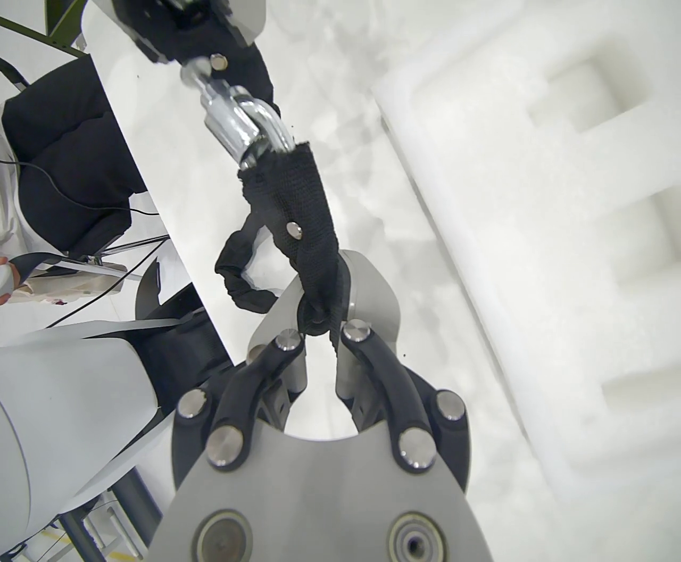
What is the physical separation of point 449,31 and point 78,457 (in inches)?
20.61

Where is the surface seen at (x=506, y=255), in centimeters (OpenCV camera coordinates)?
(11.0, -0.9, 15.2)

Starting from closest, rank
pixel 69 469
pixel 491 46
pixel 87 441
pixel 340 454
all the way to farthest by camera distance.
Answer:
pixel 340 454
pixel 491 46
pixel 69 469
pixel 87 441

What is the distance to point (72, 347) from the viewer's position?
0.316 metres

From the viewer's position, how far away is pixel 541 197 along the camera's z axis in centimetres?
14.0

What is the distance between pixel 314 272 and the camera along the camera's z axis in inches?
3.82

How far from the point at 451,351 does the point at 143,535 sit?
2625mm

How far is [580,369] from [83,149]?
2.526ft

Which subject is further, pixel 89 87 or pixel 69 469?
pixel 89 87

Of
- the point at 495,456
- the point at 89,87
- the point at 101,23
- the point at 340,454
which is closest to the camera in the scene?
the point at 340,454

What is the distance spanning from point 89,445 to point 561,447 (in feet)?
1.548

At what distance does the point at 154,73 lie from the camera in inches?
11.26

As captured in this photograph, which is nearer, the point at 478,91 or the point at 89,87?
the point at 478,91

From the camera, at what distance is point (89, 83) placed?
45.7cm

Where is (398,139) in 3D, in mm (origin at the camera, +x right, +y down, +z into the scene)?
(44, -85, 160)

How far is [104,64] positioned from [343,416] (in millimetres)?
552

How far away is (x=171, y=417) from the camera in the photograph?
45.3 cm

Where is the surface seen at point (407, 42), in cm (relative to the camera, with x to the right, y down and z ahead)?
(5.9, -17.4, 18.1)

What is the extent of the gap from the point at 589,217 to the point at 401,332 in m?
0.150

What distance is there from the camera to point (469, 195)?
154 millimetres

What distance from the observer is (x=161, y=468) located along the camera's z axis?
4.881 feet

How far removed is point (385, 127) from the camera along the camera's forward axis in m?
0.198

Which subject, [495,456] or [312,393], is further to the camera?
[312,393]
